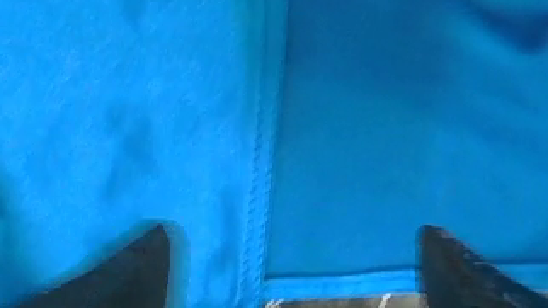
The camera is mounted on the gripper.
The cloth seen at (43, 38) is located 9.2 cm from the end effector's fingertips.
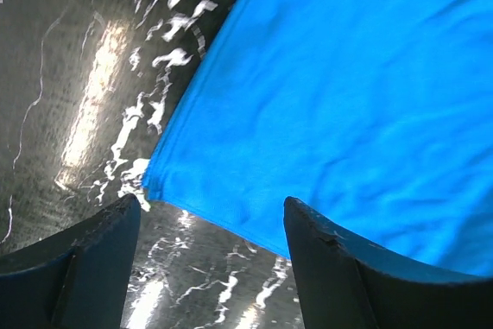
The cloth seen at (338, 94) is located 13.7 cm from the end effector's fingertips.
